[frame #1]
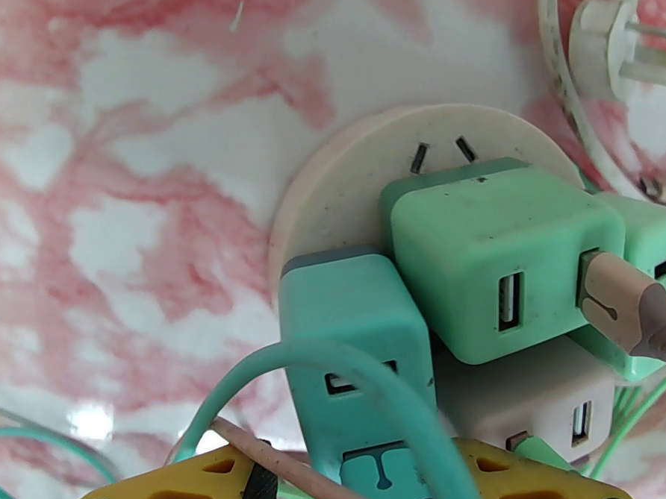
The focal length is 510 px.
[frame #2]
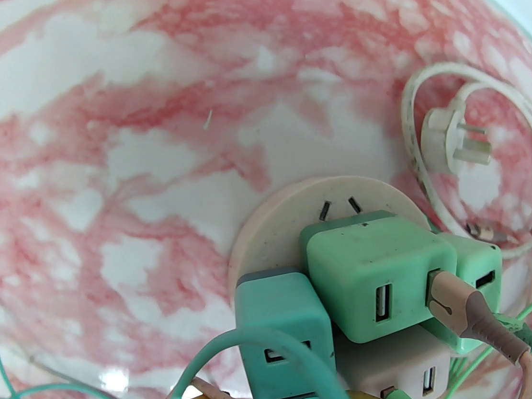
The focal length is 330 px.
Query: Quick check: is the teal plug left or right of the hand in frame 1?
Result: right
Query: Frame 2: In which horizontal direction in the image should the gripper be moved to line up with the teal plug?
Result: right
